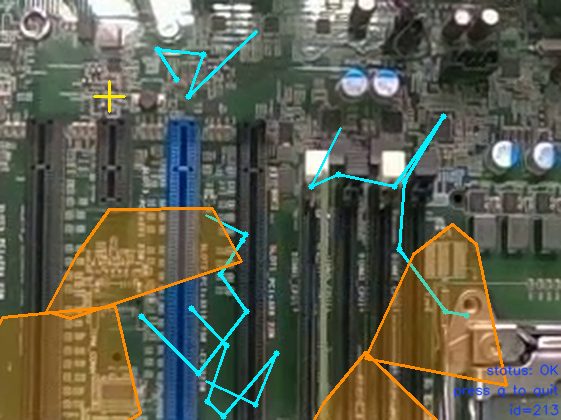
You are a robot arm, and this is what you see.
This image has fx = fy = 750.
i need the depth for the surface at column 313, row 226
8.9 inches
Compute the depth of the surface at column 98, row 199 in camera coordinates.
8.9 inches
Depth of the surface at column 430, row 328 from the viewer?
8.9 inches
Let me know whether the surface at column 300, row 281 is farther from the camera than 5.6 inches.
yes
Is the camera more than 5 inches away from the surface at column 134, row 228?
yes
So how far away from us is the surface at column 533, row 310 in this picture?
9.0 inches
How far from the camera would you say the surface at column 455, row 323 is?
8.9 inches
